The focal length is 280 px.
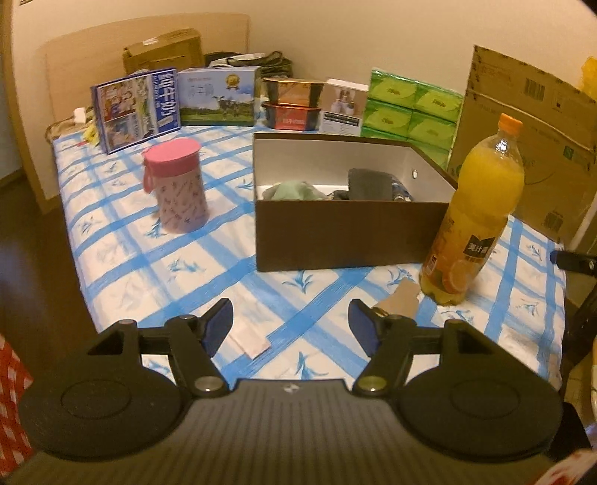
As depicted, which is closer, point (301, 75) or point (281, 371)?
point (281, 371)

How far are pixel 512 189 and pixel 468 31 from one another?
3.541ft

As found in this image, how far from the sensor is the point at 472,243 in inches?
11.61

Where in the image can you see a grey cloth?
(369,185)

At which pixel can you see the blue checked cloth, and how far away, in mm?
[123, 257], 384 mm

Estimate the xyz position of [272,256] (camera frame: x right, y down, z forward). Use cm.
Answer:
(-2.6, 2.7, 37.3)

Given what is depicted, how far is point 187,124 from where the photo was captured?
884mm

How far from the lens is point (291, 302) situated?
1.163 feet

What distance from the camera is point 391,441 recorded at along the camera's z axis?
4.0 cm

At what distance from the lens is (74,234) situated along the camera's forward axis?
0.430 m

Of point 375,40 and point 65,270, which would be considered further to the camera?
point 375,40

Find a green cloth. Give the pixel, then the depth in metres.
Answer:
(295, 189), 0.422 metres

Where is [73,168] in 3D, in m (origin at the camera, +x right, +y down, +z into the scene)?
(-0.653, -0.203, 0.625)

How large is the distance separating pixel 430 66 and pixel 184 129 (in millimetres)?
1083

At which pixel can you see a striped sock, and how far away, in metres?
(402, 191), 0.474 metres

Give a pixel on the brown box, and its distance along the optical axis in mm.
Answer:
(347,238), 367 mm

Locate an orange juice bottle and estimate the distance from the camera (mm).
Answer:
(477, 213), 278 mm

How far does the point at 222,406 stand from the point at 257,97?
95.5 cm

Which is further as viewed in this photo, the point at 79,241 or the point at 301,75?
the point at 301,75

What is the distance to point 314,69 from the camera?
140.7 centimetres

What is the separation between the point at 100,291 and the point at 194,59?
4.662 feet

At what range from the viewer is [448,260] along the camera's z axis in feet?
1.080

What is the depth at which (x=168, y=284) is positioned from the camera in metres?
0.357
